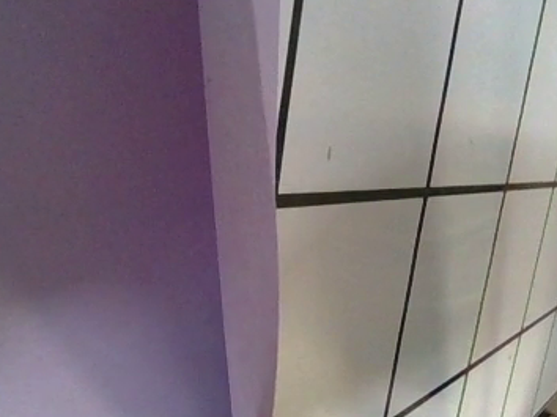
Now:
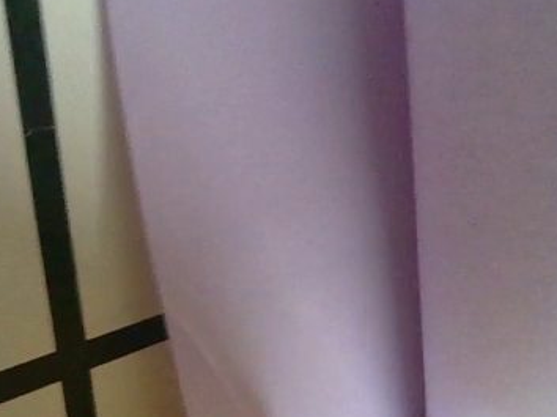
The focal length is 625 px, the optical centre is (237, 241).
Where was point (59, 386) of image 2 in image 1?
out of view
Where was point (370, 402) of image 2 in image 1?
[132, 347]
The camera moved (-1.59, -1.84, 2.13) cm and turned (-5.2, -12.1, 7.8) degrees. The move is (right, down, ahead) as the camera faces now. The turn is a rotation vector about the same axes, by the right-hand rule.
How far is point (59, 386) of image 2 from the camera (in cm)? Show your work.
In image 1: out of view, so can't triangulate
Estimated depth ≈ 7.5 cm
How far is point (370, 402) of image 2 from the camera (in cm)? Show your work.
In image 1: (132, 347)
Lens distortion: small
With the camera's turn undone = (132, 347) rotated by (5.2, 12.1, -7.8) degrees = (276, 293)
Parallax in y = 293 − 402 = -109 px
Pixels from centre = 293 − 241 = 52 px
Depth = (focal length × move down − pixels from centre × move ahead) / parallax = (625 × (-1.84) − 52 × 2.13) / (-109) = (-1150 − 110.76) / (-109) = -1260.76 / (-109) = 11.6 cm
